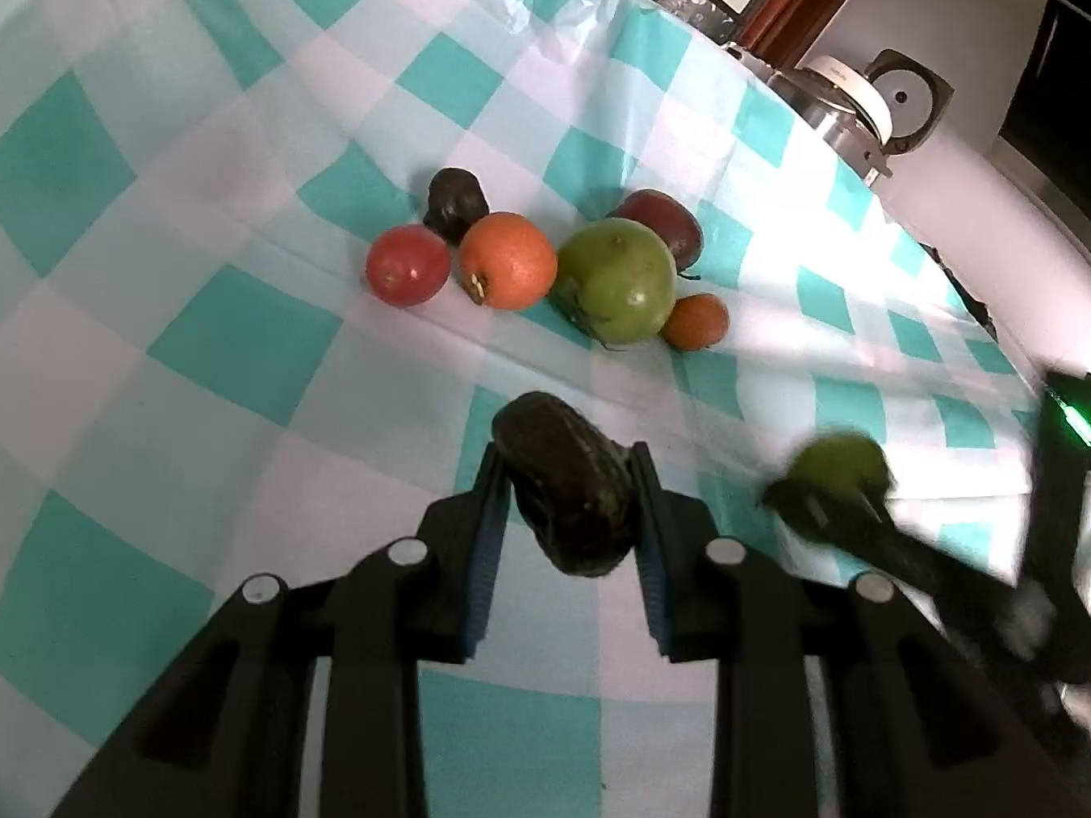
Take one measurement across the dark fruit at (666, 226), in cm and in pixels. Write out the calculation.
Real span ~ 5.5 cm
Edges: (628, 196), (700, 254)
Span in pixels = sqrt((700 - 628)**2 + (254 - 196)**2) = 92 px
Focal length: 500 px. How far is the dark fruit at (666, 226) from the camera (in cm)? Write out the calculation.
Depth = focal length * real span / span in pixels = 500 * 5.5 / 92 = 29.9 cm
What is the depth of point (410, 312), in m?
0.196
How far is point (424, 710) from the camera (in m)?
0.094
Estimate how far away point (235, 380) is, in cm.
12.9
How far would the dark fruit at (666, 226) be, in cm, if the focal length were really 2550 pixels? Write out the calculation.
Depth = focal length * real span / span in pixels = 2550 * 5.5 / 92 = 152.4 cm
